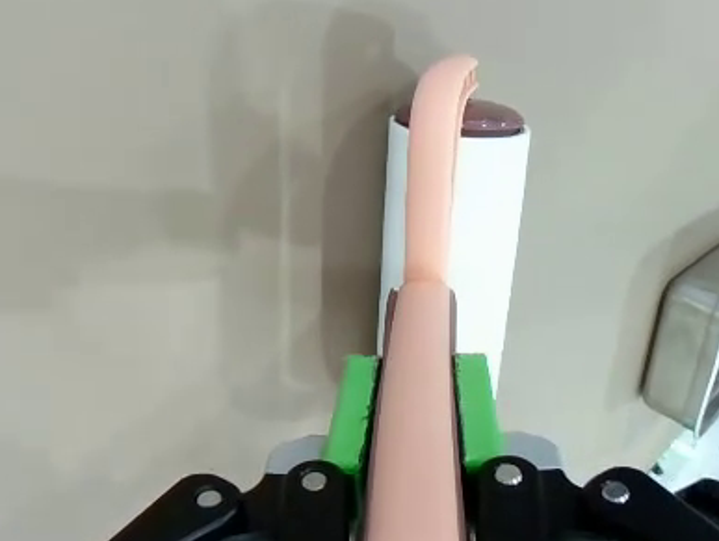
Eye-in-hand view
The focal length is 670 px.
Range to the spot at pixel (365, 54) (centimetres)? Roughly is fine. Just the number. 20
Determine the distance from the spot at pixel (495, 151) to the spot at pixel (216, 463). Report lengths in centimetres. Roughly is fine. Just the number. 14
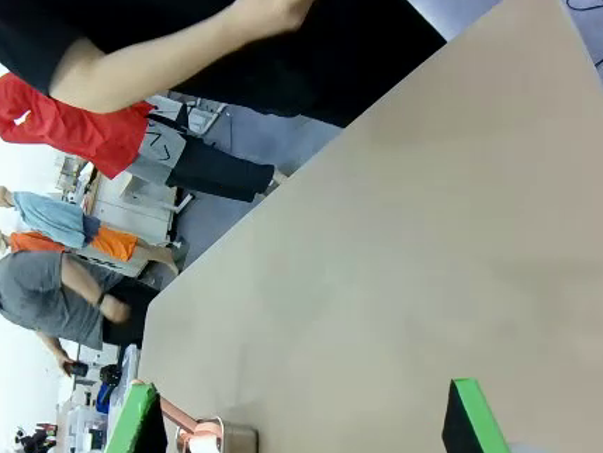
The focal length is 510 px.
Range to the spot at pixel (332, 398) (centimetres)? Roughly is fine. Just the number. 52
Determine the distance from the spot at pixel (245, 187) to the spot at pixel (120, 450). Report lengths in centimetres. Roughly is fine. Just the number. 260
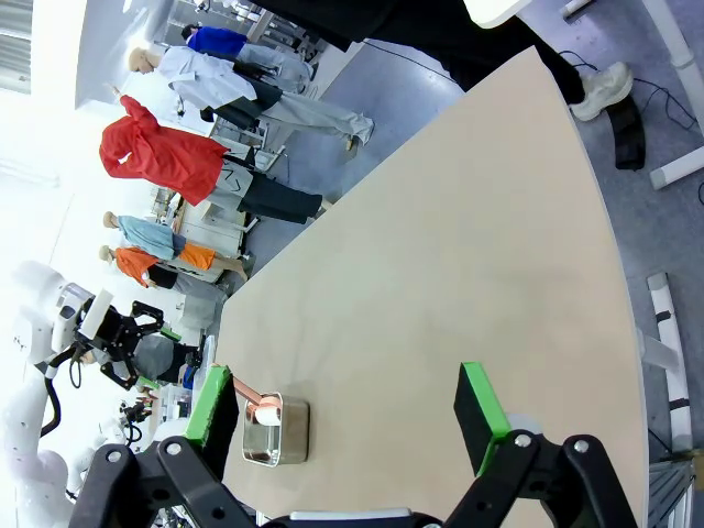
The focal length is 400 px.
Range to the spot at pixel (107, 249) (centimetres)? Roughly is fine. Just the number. 384
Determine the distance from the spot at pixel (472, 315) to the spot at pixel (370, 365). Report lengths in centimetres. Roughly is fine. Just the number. 18
